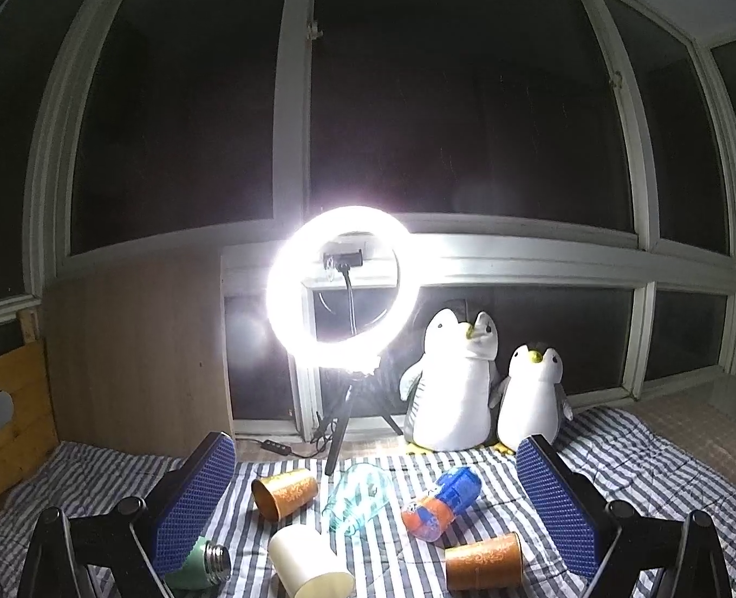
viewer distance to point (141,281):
58.4 cm.
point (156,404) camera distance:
56.4 cm.
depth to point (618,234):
69.6 cm.
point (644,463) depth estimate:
38.2 cm.
